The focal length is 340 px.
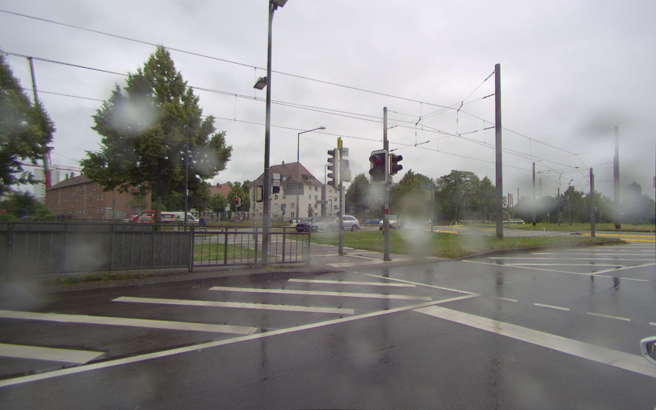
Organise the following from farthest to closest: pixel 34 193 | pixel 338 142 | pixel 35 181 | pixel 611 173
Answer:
pixel 34 193
pixel 611 173
pixel 35 181
pixel 338 142

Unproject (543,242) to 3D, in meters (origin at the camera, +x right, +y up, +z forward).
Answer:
(8.42, -1.33, 13.30)

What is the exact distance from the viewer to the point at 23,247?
5743 millimetres

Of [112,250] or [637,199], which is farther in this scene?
[637,199]

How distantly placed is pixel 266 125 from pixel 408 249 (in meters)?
6.70

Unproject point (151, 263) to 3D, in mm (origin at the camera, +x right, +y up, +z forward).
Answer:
(-3582, -1078, 6749)

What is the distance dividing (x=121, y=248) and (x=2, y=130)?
2367cm

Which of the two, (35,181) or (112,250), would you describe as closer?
(112,250)

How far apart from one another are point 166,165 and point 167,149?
3.91ft

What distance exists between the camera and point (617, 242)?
47.8 ft

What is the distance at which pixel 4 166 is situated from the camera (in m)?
24.3

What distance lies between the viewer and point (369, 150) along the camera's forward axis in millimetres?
10097

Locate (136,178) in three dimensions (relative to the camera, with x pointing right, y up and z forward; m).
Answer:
(-15.89, 2.32, 27.59)

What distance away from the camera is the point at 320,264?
872 centimetres

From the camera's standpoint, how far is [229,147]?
95.2ft

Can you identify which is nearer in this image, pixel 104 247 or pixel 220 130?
pixel 104 247

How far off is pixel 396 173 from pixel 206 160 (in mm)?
24082

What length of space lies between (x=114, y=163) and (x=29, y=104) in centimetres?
655

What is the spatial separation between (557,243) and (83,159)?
30.6 metres

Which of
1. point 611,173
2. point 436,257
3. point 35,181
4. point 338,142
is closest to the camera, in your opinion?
point 436,257

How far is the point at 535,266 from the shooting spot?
8816 millimetres

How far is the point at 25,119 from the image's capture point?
79.3 feet

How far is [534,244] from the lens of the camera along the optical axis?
42.5 ft
